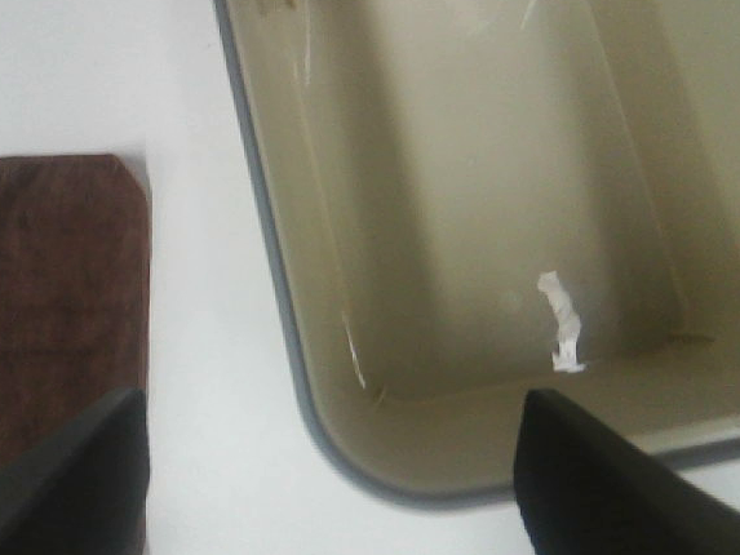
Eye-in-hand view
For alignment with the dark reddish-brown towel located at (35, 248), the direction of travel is left.
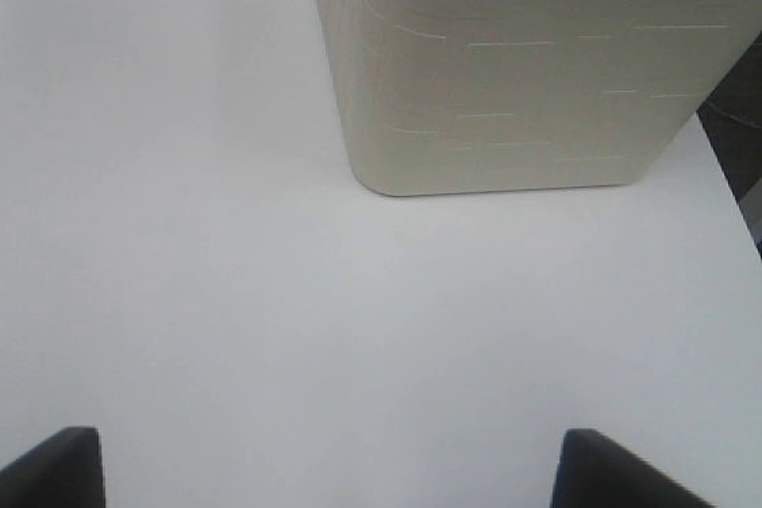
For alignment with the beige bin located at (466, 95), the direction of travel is right.
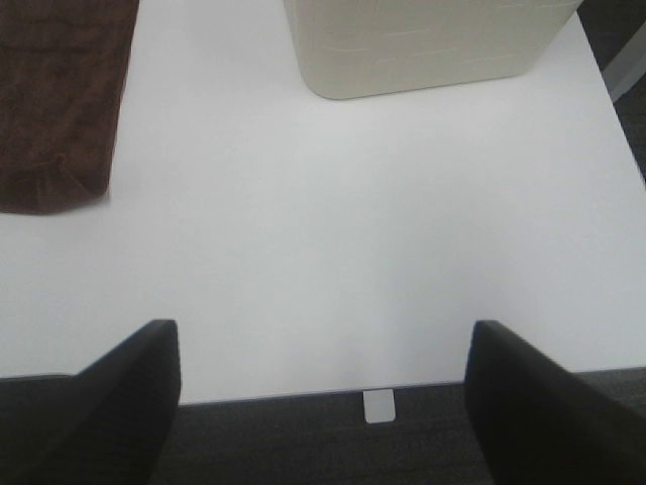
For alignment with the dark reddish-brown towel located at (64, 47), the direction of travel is left.
